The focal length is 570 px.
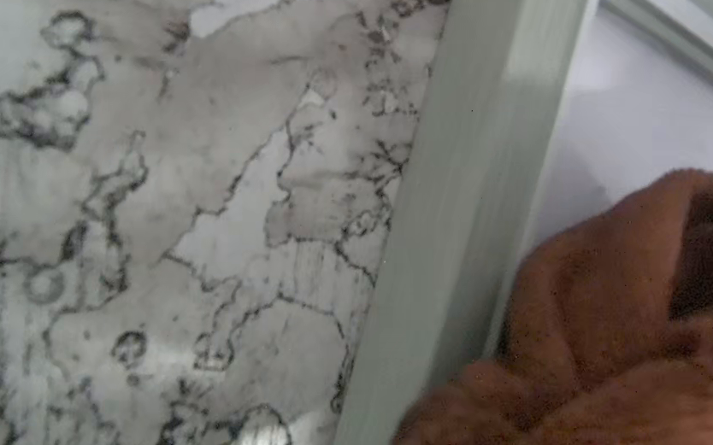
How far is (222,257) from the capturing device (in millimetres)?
93

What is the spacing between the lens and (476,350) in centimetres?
9.4

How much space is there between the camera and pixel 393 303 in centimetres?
10.1

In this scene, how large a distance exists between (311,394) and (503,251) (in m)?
0.043

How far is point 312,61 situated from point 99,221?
4.0cm

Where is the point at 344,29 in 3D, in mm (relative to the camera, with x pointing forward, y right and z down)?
(94, -2, -31)

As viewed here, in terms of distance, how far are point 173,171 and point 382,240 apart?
40 mm

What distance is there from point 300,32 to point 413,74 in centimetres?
2.3

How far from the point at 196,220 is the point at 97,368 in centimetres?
2.5

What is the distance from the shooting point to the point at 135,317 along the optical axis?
0.089 meters

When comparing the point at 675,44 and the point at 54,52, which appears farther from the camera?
the point at 675,44

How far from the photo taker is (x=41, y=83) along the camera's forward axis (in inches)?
2.88

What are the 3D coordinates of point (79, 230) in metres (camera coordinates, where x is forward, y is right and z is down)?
(0.082, -0.039, 0.001)

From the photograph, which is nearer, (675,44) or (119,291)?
(119,291)

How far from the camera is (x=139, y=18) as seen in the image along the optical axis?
7.9 centimetres

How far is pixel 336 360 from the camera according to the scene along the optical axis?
10.9 centimetres

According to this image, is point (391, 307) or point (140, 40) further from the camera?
point (391, 307)

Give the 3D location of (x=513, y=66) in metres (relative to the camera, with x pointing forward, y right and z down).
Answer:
(0.085, 0.024, -0.022)

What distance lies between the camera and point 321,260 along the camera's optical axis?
0.336ft

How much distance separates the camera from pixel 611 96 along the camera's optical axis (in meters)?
0.109

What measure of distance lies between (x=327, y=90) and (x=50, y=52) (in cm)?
4.1
